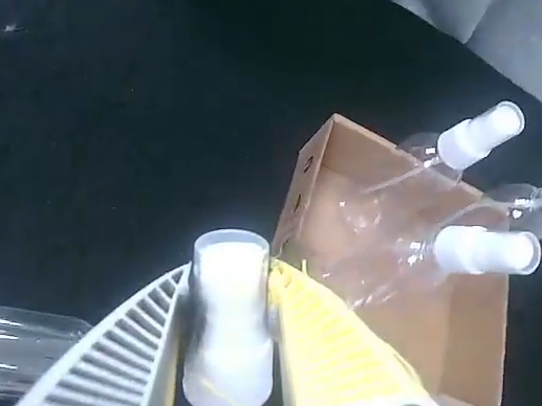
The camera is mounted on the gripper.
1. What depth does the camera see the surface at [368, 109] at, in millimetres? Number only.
398
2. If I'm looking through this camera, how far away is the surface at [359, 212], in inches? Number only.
14.1
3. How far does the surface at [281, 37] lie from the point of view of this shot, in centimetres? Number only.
38.9
